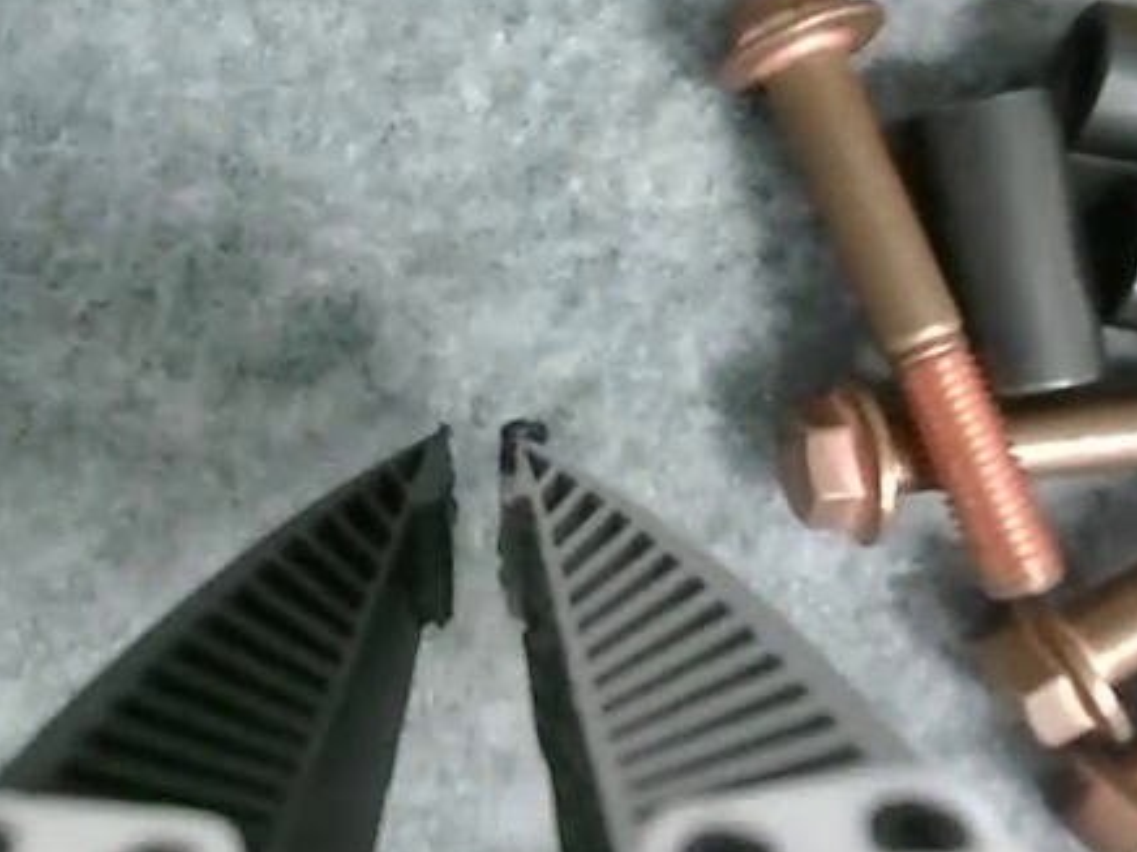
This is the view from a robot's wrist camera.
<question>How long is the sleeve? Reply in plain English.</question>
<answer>The estimate for the length of the sleeve is 34mm.</answer>
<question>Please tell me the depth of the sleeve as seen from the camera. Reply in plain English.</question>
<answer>The depth of the sleeve is 135mm.</answer>
